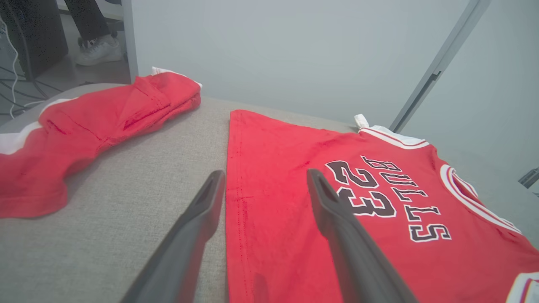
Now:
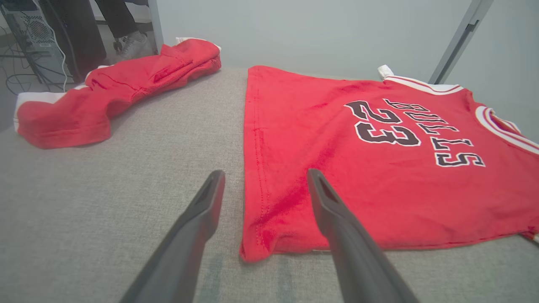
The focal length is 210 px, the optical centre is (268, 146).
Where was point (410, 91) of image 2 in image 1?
[384, 146]
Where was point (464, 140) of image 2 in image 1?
[432, 208]
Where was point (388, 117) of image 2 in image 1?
[366, 179]
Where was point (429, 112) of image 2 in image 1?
[401, 172]
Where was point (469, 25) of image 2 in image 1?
[432, 74]
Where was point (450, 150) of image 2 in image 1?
[421, 220]
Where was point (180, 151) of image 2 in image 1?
[152, 228]
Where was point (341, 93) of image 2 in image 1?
[322, 148]
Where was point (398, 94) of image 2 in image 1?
[373, 149]
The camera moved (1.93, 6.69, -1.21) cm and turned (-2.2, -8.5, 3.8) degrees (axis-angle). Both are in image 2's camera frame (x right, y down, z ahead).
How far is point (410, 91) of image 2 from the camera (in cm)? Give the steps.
In image 1: (384, 146)
Lens distortion: small
Corrected for the turn = (384, 146) rotated by (2.2, 8.5, -3.8) degrees = (428, 128)
Disparity in y = 128 - 91 = 37 px
Pixels from centre = 128 - 146 = -18 px
Depth = (focal length * move down - pixels from centre * move ahead) / disparity = (210 * 6.69 - (-18) * (-1.21)) / 37 = (1404.9 - 21.78) / 37 = 1383.12 / 37 = 37.4 cm
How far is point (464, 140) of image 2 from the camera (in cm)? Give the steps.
In image 1: (432, 208)
Lens distortion: too large to triangulate
Depth ≈ 26.4 cm
